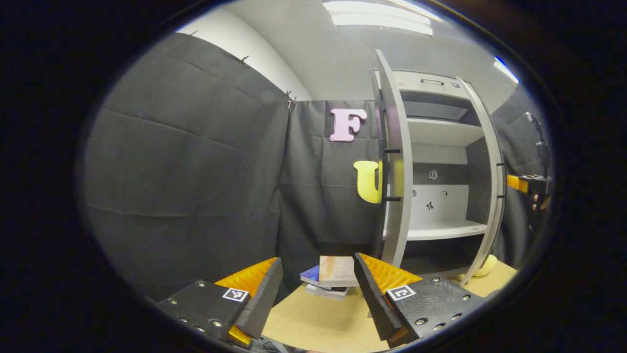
Which is the far one, pixel (x=308, y=163) or pixel (x=303, y=93)?
Answer: pixel (x=303, y=93)
Pixel (x=346, y=129) is it farther from camera than pixel (x=220, y=133)? Answer yes or no.
Answer: Yes.
Tell me how far into the scene pixel (x=348, y=86) sits, measured from the camera. Answer in m. Digits only.
Answer: 2.407
Pixel (x=294, y=58): less than 0.8 metres from camera? Answer yes or no.
Answer: No.
Now find how far pixel (x=303, y=93) is from pixel (x=236, y=287). Answer in m. Digits only.
Answer: 2.998
How far apart are pixel (x=220, y=133) and pixel (x=294, y=58) in real space, point to point? Answer in m. Digits only.
Answer: 2.176
how far away is pixel (x=236, y=287) from the camera in this shot
Answer in m. Digits only.
Answer: 0.076
Straight-line distance, pixel (x=348, y=86) to pixel (x=308, y=163)? Answer in m. Digits only.
Answer: 2.277
